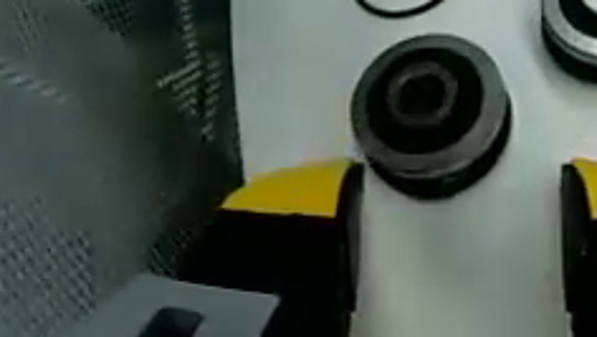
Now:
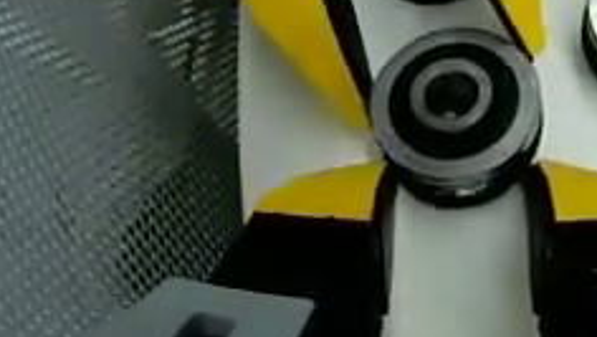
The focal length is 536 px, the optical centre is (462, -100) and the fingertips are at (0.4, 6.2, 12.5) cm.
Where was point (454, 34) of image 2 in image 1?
[422, 40]
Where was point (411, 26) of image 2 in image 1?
[385, 38]
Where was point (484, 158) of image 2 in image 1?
[457, 150]
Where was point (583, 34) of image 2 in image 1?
[540, 27]
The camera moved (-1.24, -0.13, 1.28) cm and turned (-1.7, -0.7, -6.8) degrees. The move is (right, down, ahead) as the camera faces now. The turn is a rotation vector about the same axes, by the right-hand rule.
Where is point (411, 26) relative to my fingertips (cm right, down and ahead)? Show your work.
Same point in image 1: (385, 38)
Lens distortion: small
Corrected for the turn = (385, 38) rotated by (1.7, 0.7, 6.8) degrees = (377, 11)
Disparity in x = 377 - 411 = -34 px
Pixels from centre = 377 - 462 = -85 px
Depth = (focal length · move right - pixels from centre · move ahead) / disparity = (536 · (-1.24) - (-85) · 1.28) / (-34) = (-664.64 - (-108.8)) / (-34) = -555.84 / (-34) = 16.3 cm
Right of the camera = (x - centre x) · depth / focal length = (411 - 462) · 16.3 / 536 = -1.6 cm
Down from the camera = (y - centre y) · depth / focal length = (26 - (-100)) · 16.3 / 536 = 3.8 cm
Offset = (right, down, depth) - fingertips = (-1.6, 3.8, 16.3) - (0.4, 6.2, 12.5) = (-2.0, -2.4, 3.8) cm
Between the fingers? no
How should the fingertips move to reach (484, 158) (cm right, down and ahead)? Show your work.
Same point in image 1: (457, 150)
Lens distortion: too large to triangulate
Depth ≈ 10.9 cm
Right of the camera ≈ 0.5 cm
Down from the camera ≈ 5.7 cm
Offset = (right, down, depth) - fingertips = (0.5, 5.7, 10.9) - (0.4, 6.2, 12.5) = (0.1, -0.5, -1.6) cm
Between the fingers? yes
